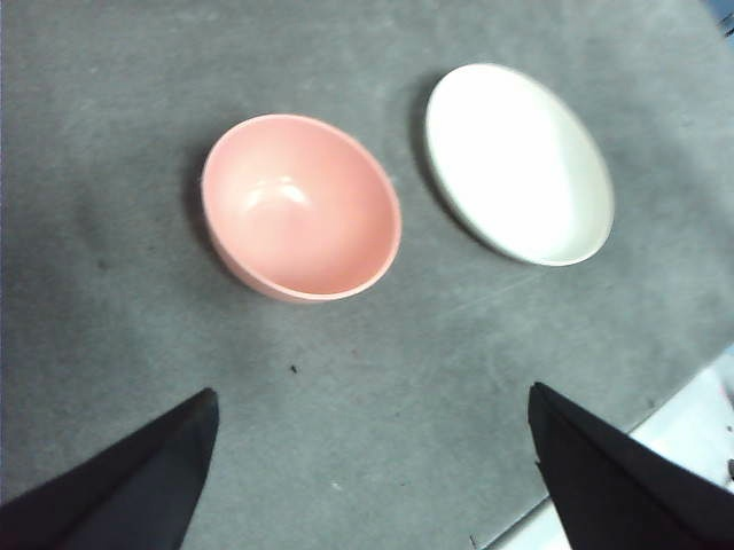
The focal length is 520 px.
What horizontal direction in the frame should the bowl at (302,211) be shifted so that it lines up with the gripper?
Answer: Right
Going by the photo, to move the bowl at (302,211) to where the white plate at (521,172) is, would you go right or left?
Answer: Right
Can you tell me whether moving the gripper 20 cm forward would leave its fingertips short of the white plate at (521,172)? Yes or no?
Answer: Yes
